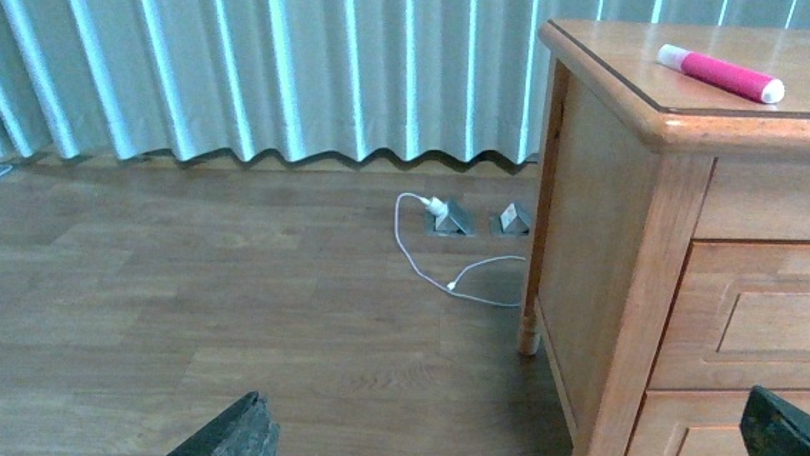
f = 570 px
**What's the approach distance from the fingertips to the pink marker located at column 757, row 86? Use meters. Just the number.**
0.325

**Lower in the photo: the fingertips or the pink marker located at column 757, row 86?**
the fingertips

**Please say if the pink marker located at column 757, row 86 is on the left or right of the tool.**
right

